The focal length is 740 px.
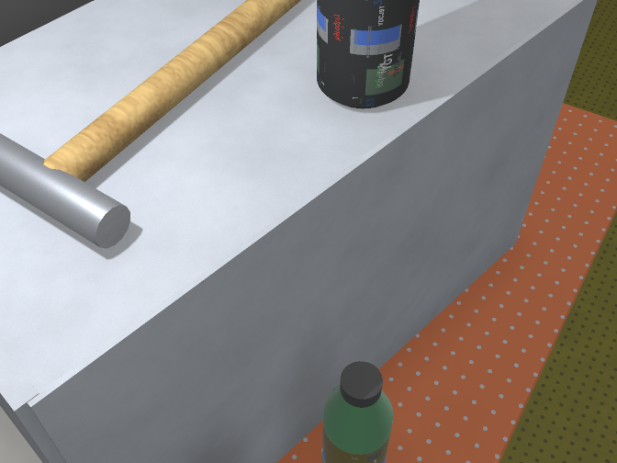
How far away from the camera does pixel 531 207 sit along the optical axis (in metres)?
0.85

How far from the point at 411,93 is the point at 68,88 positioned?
23.5cm

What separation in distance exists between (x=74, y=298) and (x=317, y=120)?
7.52 inches

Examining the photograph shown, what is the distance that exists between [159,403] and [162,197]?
4.89 inches

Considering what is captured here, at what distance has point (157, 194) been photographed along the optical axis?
1.440ft

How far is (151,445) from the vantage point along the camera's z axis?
0.46m

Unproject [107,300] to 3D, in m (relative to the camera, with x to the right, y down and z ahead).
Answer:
(-0.107, 0.037, 0.390)

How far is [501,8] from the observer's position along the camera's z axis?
1.824 ft

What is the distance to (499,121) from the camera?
0.58 meters

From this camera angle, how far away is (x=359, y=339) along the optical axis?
63.0 cm

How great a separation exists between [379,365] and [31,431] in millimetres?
402

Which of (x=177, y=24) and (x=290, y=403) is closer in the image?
(x=177, y=24)

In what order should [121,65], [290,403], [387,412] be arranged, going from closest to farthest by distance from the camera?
[121,65] < [387,412] < [290,403]

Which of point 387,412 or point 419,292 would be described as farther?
point 419,292

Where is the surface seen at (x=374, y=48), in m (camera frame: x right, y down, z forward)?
(0.039, -0.109, 0.442)

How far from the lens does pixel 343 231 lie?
1.606 feet

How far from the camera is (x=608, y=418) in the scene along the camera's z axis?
1687 millimetres
